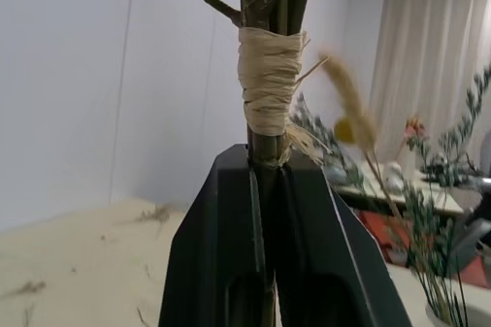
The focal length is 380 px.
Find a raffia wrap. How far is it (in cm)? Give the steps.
Position in the image: (271, 82)
Opposite edges: (264, 135), (272, 32)
Size in the image = √((272 − 264)² + (135 − 32)²) = 103 px
True size ≈ 2.0 cm
Depth = focal length × true size / size in the image = 380 × 2.0 / 103 = 7.4 cm
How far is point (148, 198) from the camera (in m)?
0.866
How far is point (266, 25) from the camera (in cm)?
7.5
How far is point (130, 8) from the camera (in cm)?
74.1
